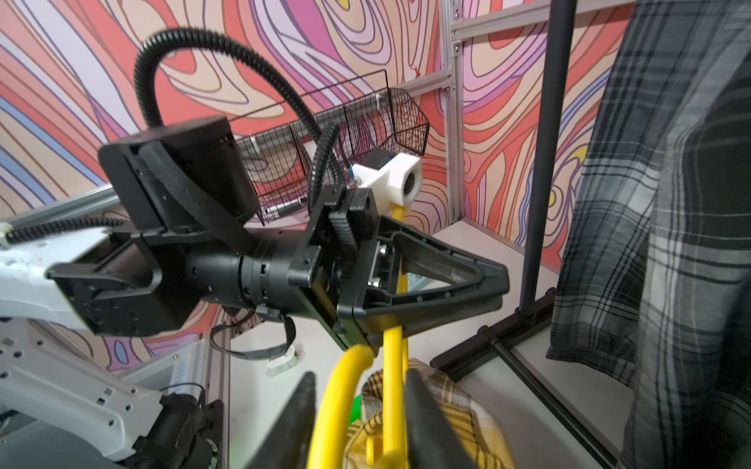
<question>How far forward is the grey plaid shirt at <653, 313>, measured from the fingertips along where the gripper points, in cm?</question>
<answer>7.3</answer>
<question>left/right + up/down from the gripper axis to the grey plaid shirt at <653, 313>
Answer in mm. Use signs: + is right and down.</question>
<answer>[186, 33]</answer>
